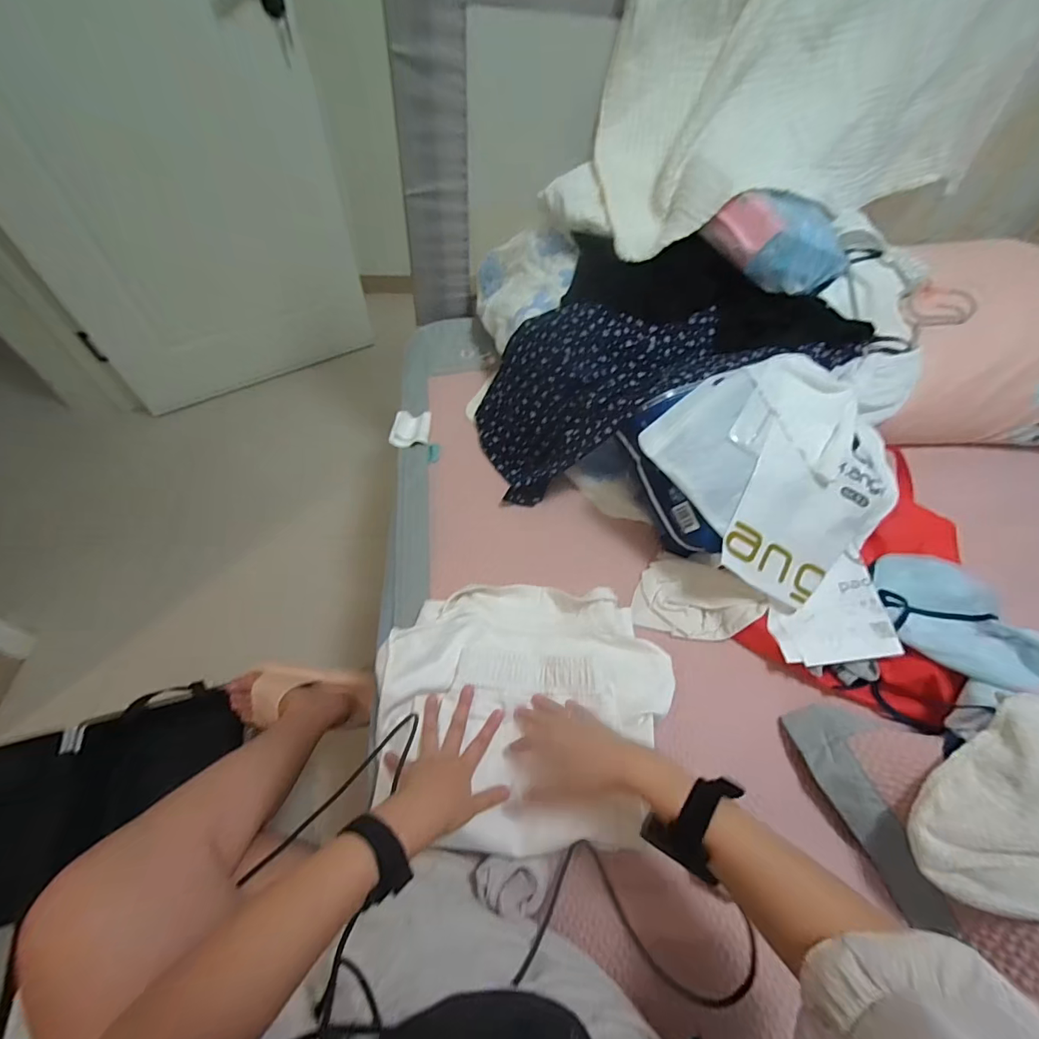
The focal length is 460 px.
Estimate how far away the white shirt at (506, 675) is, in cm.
55.6
